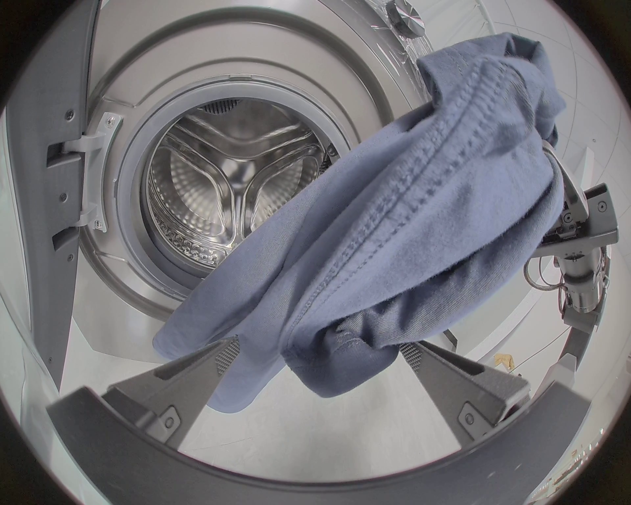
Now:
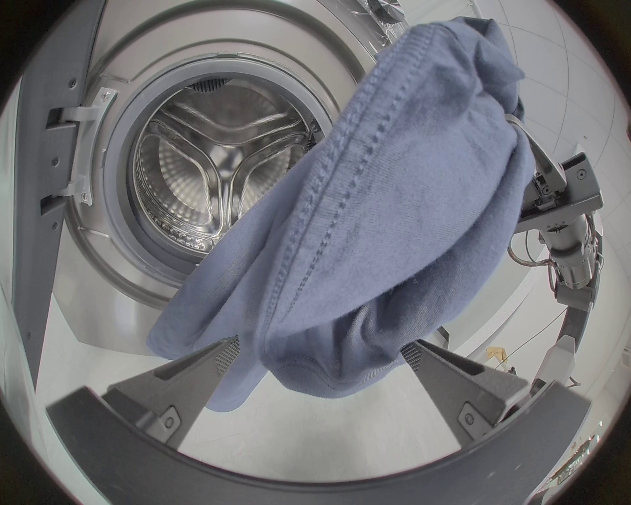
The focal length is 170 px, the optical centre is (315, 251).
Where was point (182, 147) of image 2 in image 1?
[193, 159]
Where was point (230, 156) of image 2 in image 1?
[242, 168]
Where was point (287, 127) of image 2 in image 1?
[299, 139]
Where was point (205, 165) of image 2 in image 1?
[217, 177]
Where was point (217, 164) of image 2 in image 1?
[229, 176]
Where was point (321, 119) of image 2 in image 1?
[338, 143]
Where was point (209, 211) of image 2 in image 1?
[222, 222]
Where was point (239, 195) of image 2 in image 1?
[252, 206]
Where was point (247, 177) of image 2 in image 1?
[260, 189]
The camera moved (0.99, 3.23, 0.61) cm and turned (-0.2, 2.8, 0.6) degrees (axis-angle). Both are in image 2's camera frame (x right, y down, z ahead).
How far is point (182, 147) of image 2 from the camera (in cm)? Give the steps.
Same point in image 1: (193, 159)
Lens distortion: too large to triangulate
Depth by eye ~ 31.3 cm
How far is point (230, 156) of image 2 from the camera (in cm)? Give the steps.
Same point in image 1: (242, 168)
Lens distortion: too large to triangulate
Depth by eye ~ 37.7 cm
